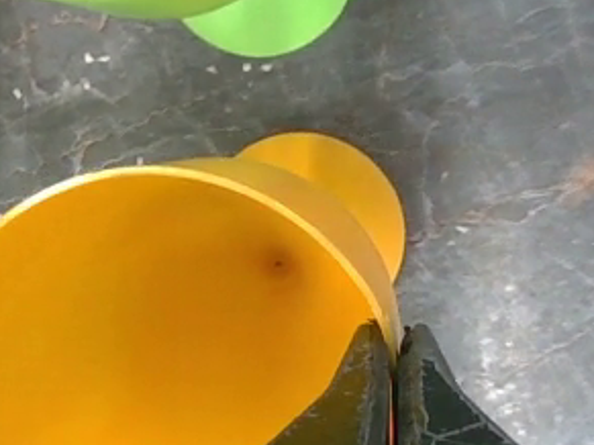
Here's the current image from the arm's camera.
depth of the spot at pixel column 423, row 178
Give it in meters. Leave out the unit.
0.304
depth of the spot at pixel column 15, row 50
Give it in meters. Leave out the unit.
0.324
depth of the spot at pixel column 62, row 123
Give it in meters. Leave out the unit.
0.325
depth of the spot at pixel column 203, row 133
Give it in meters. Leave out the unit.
0.316
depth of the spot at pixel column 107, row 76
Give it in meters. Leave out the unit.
0.319
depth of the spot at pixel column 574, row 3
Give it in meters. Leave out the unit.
0.288
